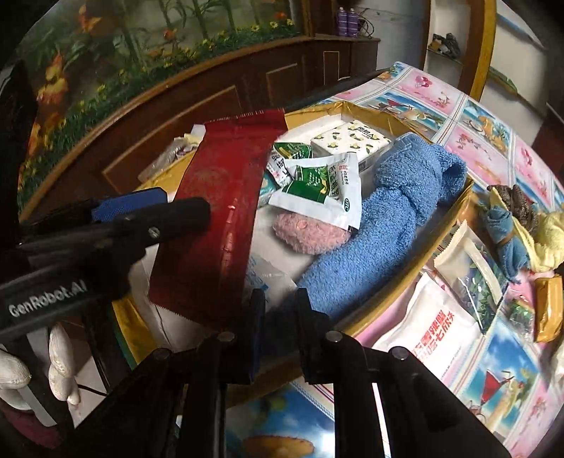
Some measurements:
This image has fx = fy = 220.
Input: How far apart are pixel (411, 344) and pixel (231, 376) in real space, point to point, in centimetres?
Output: 12.0
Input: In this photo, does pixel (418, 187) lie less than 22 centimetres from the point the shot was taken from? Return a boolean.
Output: true
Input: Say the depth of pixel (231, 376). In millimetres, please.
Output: 60
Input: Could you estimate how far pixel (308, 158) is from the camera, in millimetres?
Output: 192
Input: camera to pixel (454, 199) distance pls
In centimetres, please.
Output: 14.5
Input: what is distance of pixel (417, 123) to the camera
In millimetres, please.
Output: 259
